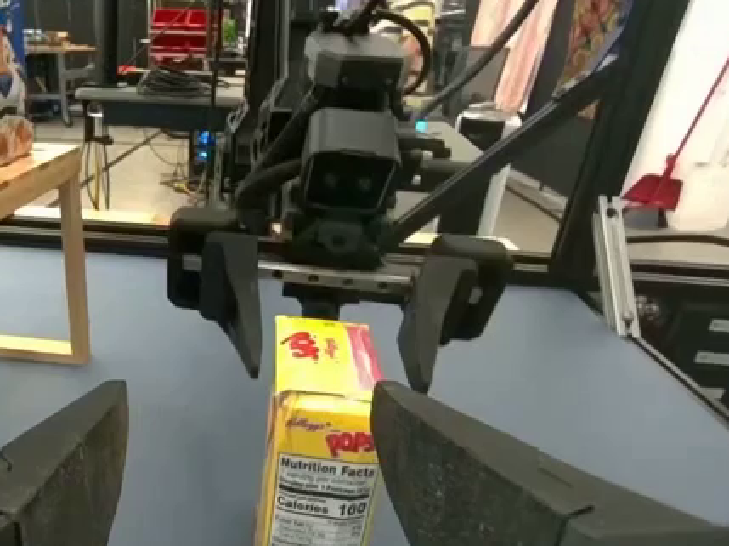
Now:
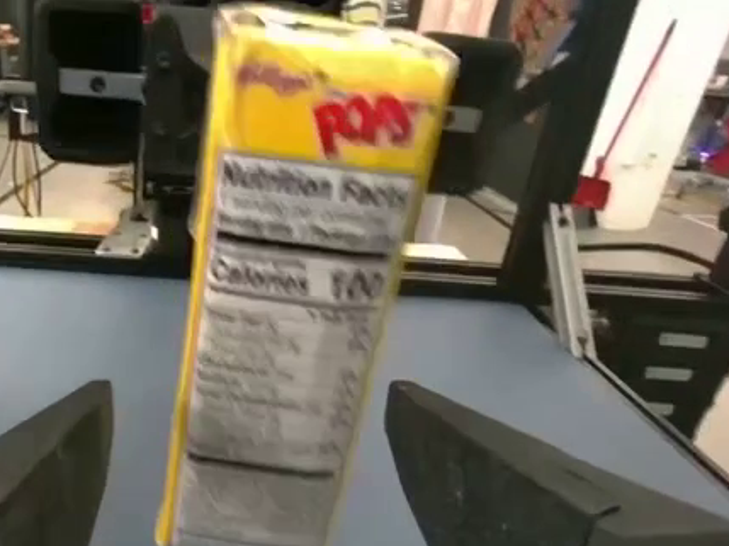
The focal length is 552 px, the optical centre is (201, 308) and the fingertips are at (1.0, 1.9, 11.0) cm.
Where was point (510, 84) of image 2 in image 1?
[558, 87]
